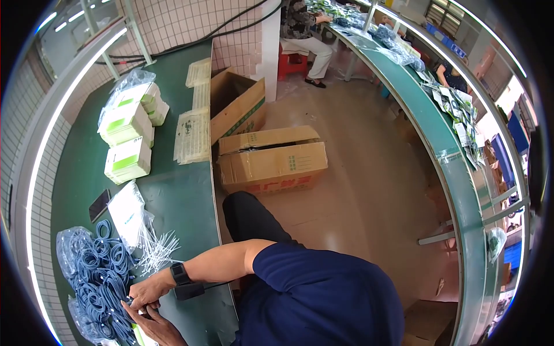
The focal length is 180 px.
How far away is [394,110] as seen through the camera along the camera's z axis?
1.79 metres

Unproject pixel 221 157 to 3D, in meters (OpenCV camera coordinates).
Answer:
(-0.268, -0.073, 0.933)

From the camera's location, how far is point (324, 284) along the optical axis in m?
0.18

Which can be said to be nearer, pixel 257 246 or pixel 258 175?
pixel 257 246

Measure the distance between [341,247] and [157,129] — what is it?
4.309ft

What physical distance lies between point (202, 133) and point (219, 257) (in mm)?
413

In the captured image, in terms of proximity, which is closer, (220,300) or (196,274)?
(196,274)

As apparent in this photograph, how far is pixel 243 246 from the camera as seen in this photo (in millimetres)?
374

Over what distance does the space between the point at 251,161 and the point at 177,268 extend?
703mm

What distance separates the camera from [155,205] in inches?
18.25

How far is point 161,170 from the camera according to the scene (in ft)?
1.68

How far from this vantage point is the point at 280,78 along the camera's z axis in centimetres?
183.4

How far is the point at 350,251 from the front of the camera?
111.0 cm

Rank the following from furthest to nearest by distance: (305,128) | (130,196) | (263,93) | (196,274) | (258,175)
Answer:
(263,93) > (305,128) > (258,175) > (130,196) > (196,274)

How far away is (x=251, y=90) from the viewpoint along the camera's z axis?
108.2 cm

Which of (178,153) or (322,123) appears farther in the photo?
(322,123)

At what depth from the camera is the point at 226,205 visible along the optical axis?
67.9cm

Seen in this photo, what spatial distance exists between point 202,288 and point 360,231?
1.20 metres

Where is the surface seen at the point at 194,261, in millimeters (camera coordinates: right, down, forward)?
(-173, 206, 335)

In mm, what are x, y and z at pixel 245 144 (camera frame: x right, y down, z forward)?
(-150, -153, 1009)

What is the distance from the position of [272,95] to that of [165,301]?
5.551 ft

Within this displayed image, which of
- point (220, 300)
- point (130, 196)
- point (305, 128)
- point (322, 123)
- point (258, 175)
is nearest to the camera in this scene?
point (220, 300)

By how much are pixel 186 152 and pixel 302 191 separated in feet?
3.10
